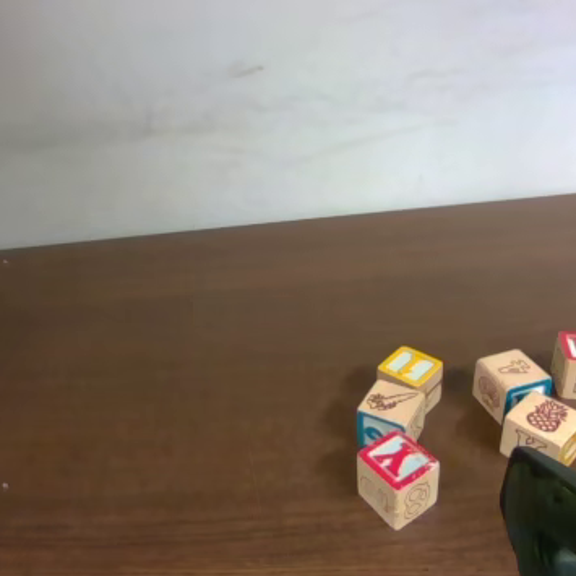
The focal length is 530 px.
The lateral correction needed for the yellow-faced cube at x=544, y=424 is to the right.
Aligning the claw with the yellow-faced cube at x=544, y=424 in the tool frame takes 15.6cm to the right and 11.1cm down.
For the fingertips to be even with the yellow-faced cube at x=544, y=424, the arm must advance 14.7cm.
